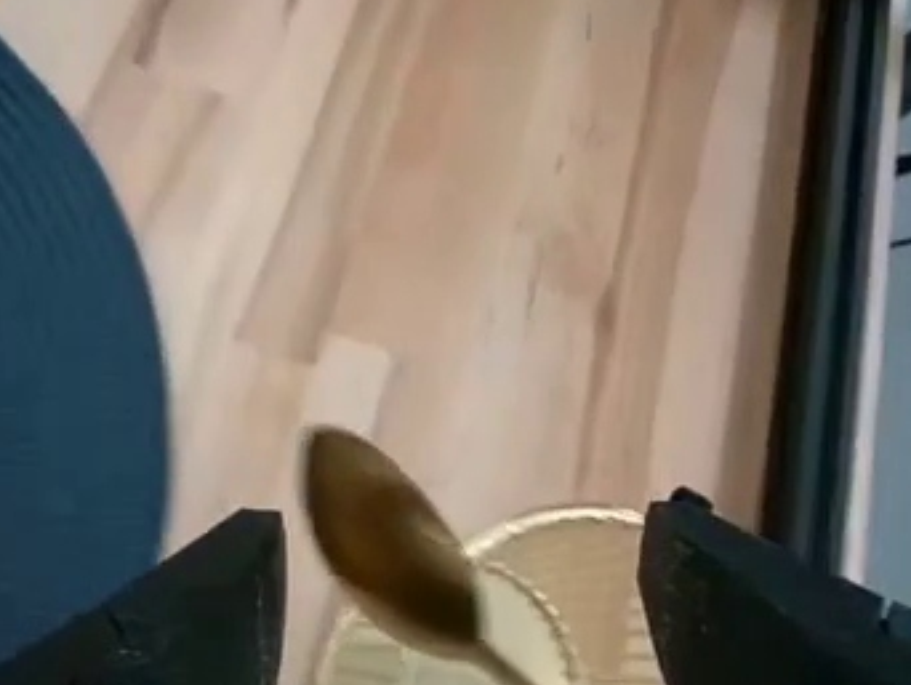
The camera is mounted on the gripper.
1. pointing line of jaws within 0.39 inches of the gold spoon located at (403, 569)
No
